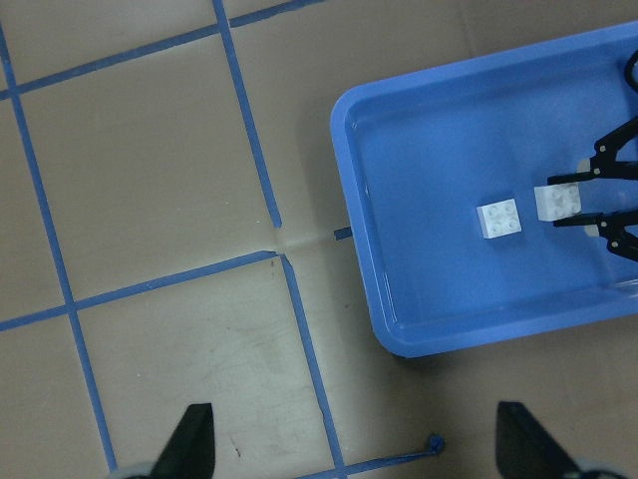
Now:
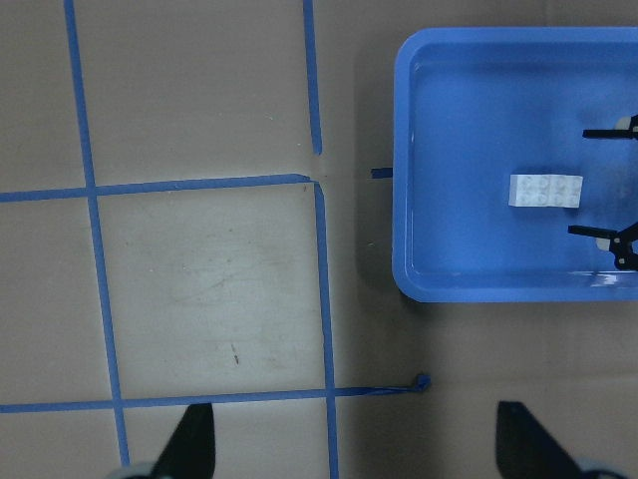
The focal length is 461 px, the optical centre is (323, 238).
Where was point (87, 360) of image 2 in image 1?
out of view
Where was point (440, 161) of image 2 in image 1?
[400, 209]
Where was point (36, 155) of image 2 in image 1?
[16, 283]
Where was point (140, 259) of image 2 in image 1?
[126, 366]
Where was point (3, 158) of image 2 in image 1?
out of view
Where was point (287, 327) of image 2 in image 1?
[283, 409]
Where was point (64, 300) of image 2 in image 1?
[60, 421]
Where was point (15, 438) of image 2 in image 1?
out of view
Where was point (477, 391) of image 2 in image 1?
hidden
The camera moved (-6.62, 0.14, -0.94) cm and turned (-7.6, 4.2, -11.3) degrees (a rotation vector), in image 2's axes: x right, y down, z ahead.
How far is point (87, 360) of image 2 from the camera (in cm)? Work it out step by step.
In image 1: out of view, so can't triangulate
Depth ≈ 51.5 cm
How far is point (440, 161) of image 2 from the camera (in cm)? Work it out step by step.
In image 1: (400, 209)
Lens distortion: small
Without the rotation = (400, 209) rotated by (7.6, -4.2, 11.3) degrees = (377, 160)
Shift in x = 377 - 440 = -63 px
Pixels from centre = 377 - 323 = 54 px
Depth = (focal length · move right - pixels from centre · move ahead) / shift = (461 · (-6.62) - 54 · (-0.94)) / (-63) = (-3051.82 - (-50.76)) / (-63) = -3001.06 / (-63) = 47.6 cm
